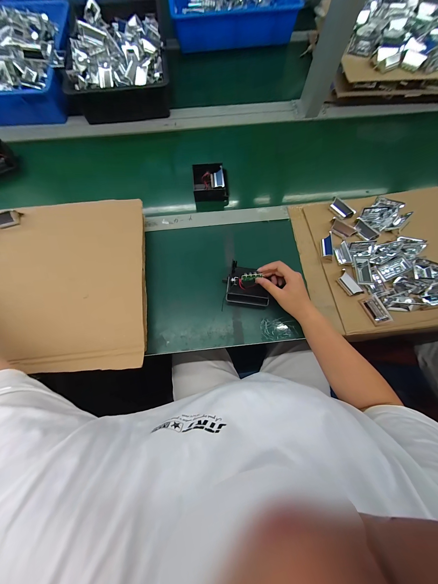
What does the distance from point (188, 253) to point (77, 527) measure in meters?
0.458

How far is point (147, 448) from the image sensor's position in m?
0.230

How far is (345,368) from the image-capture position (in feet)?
1.309

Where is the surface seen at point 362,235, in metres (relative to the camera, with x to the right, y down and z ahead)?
(0.353, -0.139, 0.525)

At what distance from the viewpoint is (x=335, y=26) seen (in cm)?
49.9

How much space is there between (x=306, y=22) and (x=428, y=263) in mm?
989

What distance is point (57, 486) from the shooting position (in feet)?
0.587

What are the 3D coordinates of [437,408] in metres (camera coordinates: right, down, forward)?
(0.835, 0.446, 0.817)

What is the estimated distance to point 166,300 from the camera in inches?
19.47

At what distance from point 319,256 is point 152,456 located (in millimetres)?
487

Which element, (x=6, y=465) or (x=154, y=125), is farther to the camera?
(x=154, y=125)

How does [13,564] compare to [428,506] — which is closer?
[13,564]

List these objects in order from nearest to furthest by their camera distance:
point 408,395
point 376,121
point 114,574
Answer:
point 114,574, point 376,121, point 408,395

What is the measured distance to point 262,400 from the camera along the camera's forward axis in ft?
1.012

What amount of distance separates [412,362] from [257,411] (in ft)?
2.898

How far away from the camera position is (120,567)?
144mm

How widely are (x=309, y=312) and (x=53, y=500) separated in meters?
0.410

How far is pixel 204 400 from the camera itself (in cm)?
32.1

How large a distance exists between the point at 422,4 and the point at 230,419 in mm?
1272

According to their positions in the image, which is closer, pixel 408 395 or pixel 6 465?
pixel 6 465

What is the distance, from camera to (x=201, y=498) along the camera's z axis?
0.642ft

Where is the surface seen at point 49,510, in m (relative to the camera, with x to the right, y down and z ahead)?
(-0.130, 0.167, 0.164)

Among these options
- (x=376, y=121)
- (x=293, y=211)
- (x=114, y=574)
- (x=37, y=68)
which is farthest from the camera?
(x=376, y=121)
